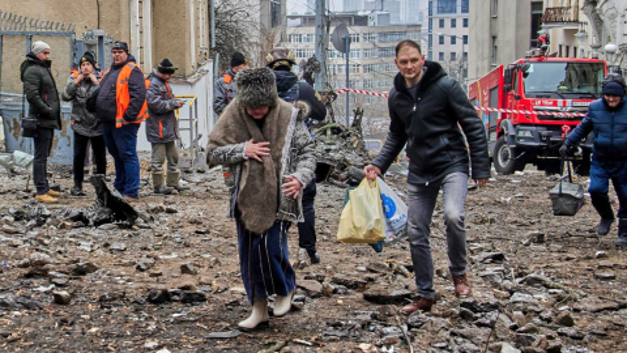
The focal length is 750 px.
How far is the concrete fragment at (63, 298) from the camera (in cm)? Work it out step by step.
Edges: (53, 297), (71, 297)
Physical size ≈ 12.3 cm
Size in the image = 71 - 53 = 18 px
Depth = focal length × physical size / size in the image = 750 × 12.3 / 18 = 512.5 cm
